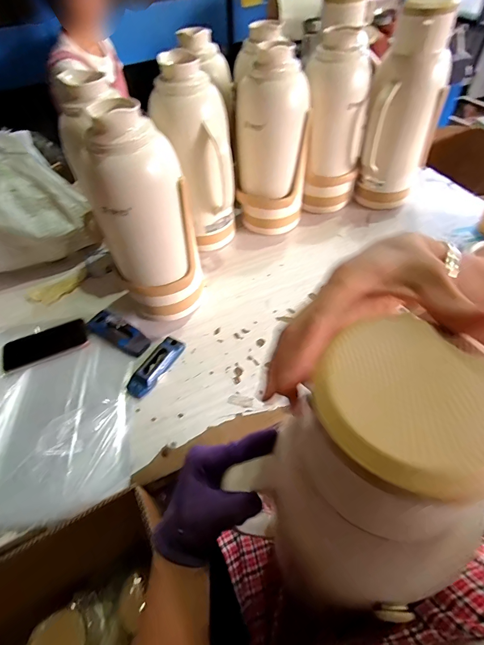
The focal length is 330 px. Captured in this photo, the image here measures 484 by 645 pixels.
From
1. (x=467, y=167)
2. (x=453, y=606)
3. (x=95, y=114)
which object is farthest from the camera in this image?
(x=467, y=167)

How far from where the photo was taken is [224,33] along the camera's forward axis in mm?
1636

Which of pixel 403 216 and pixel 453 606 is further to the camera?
pixel 403 216

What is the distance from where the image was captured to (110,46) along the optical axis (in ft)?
4.443

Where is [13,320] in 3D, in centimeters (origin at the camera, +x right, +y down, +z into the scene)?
(-50.4, -0.3, 73.7)

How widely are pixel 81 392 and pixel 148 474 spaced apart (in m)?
0.206

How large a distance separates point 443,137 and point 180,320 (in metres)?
1.677

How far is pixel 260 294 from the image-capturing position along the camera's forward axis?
76.2 centimetres

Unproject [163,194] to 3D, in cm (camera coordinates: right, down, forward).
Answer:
(-12.6, -20.6, 53.9)

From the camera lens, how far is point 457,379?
0.548ft

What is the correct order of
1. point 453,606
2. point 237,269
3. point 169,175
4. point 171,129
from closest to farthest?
point 453,606
point 169,175
point 171,129
point 237,269

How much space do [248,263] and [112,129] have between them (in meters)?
0.444

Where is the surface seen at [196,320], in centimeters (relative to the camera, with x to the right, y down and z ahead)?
(-9.8, -0.3, 72.4)

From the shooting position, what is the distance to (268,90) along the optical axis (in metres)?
0.686

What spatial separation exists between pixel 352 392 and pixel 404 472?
0.040 meters

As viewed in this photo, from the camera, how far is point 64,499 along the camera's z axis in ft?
1.656

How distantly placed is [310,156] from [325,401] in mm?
792

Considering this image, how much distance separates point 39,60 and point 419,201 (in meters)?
1.521

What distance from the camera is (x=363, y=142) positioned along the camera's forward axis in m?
0.809

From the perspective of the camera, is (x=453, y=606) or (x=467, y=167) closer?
(x=453, y=606)

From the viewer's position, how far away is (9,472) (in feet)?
1.709

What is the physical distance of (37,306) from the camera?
76.5cm

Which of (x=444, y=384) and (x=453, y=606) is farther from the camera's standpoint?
(x=453, y=606)
